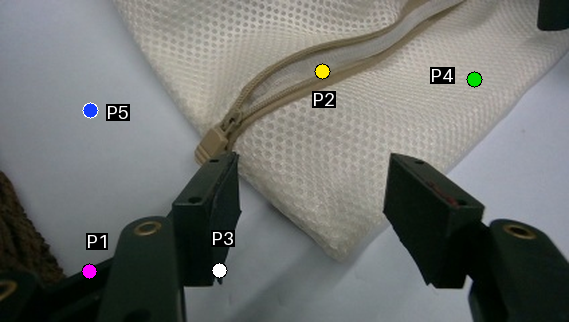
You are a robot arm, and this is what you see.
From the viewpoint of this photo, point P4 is 0.169 meters away.
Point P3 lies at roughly 0.076 meters from the camera.
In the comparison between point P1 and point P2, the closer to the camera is point P1.
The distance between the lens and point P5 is 0.138 meters.
